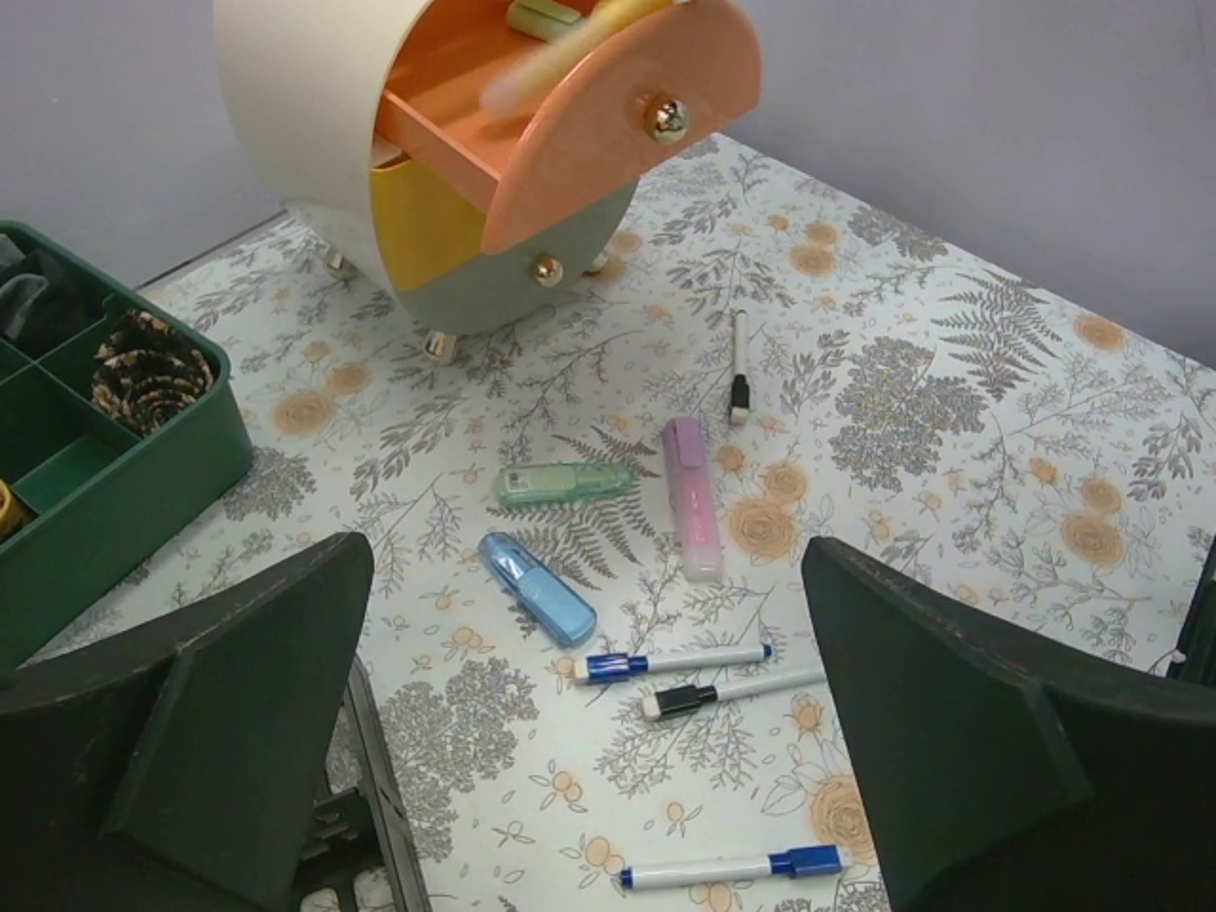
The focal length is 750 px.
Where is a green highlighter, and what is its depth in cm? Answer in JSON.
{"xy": [565, 483], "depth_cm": 46.9}
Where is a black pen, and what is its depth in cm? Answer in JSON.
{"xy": [738, 371], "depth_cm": 54.3}
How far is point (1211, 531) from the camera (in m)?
0.49
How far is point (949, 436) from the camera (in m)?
0.53
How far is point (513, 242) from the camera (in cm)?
35.7
